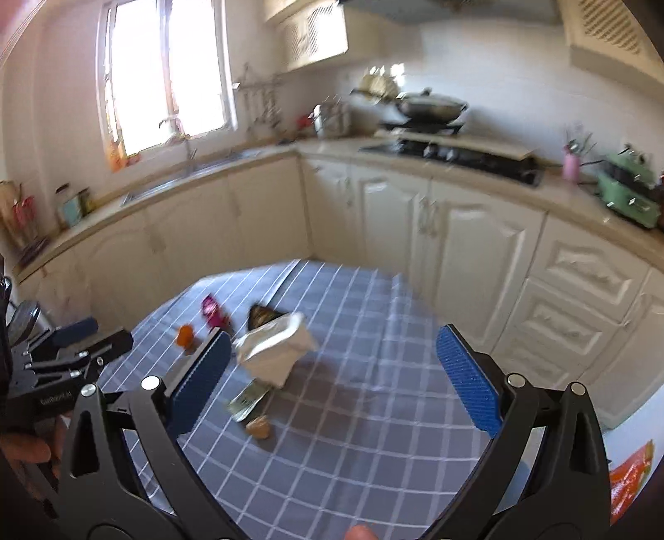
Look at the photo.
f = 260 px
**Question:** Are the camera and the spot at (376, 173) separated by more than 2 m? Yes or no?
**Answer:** No.

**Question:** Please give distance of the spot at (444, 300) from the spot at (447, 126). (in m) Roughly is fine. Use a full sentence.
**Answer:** Taking depth into account, the spot at (444, 300) and the spot at (447, 126) are 0.74 m apart.

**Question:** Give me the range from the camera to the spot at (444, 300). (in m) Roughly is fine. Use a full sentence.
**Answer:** From the look of it, the spot at (444, 300) is 0.98 m from the camera.

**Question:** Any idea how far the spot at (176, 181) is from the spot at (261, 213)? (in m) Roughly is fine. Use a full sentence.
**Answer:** As the crow flies, the spot at (176, 181) to the spot at (261, 213) is 0.49 m.

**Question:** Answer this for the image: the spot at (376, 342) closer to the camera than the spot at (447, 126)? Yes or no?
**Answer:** Yes.

